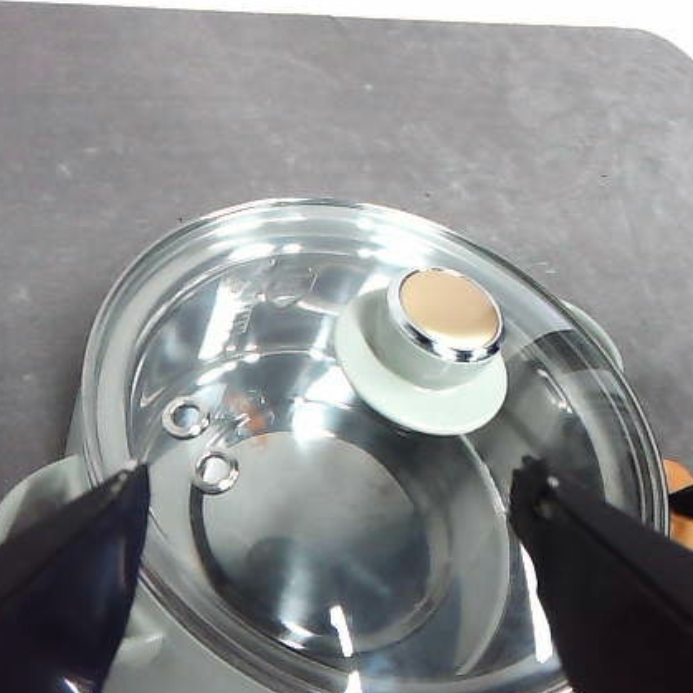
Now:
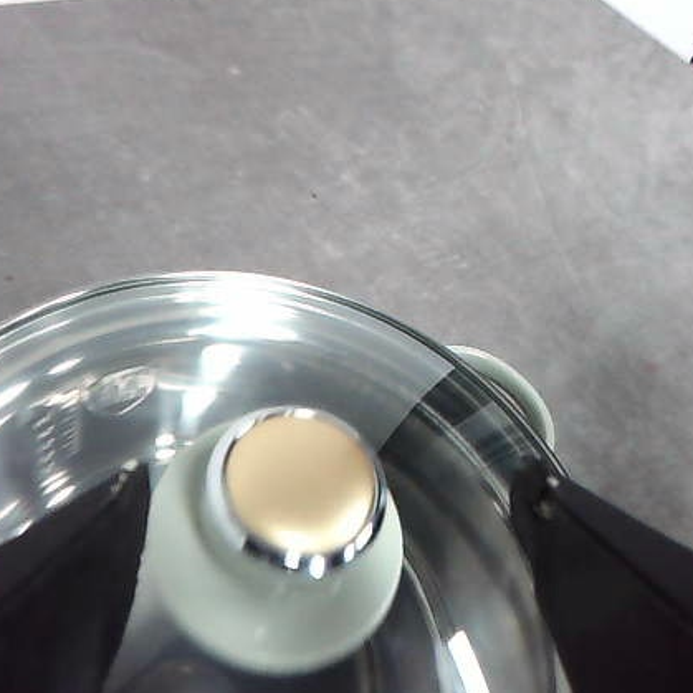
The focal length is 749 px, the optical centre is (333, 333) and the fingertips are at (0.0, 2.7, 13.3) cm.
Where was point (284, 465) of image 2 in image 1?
[438, 299]
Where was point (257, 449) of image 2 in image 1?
[421, 284]
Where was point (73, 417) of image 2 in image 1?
[250, 303]
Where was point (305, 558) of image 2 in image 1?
[445, 349]
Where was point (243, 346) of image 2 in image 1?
[389, 268]
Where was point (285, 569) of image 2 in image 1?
[432, 355]
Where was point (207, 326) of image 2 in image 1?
[364, 247]
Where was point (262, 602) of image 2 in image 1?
[406, 388]
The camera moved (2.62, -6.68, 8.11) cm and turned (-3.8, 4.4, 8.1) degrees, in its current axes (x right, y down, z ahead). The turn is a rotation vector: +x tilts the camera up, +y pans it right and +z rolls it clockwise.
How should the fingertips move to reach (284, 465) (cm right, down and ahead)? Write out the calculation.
In image 1: (438, 299)
Lens distortion: small
Without the rotation = (438, 299) rotated by (3.8, -4.4, -8.1) degrees = (371, 239)
Disparity in y = 239 - 465 = -226 px
Pixels from centre = 239 - 333 = -94 px
Depth = (focal length · move down - pixels from centre · move ahead) / disparity = (749 · (-6.68) - (-94) · 8.11) / (-226) = (-5003.32 - (-762.34)) / (-226) = -4240.98 / (-226) = 18.8 cm
Right of the camera = (x - centre x) · depth / focal length = (284 - 333) · 18.8 / 749 = -1.2 cm
Down from the camera = (y - centre y) · depth / focal length = (465 - 333) · 18.8 / 749 = 3.3 cm
Offset = (right, down, depth) - fingertips = (-1.2, 3.3, 18.8) - (0.0, 2.7, 13.3) = (-1.2, 0.6, 5.5) cm
Would the fingertips close on that exact spot? no
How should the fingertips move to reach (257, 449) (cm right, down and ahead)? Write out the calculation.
In image 1: (421, 284)
Lens distortion: small
Without the rotation = (421, 284) rotated by (3.8, -4.4, -8.1) degrees = (352, 226)
Disparity in y = 226 - 449 = -223 px
Pixels from centre = 226 - 333 = -107 px
Depth = (focal length · move down - pixels from centre · move ahead) / disparity = (749 · (-6.68) - (-107) · 8.11) / (-223) = (-5003.32 - (-867.77)) / (-223) = -4135.55 / (-223) = 18.5 cm
Right of the camera = (x - centre x) · depth / focal length = (257 - 333) · 18.5 / 749 = -1.9 cm
Down from the camera = (y - centre y) · depth / focal length = (449 - 333) · 18.5 / 749 = 2.9 cm
Offset = (right, down, depth) - fingertips = (-1.9, 2.9, 18.5) - (0.0, 2.7, 13.3) = (-1.9, 0.2, 5.2) cm
Would the fingertips close on that exact spot? no
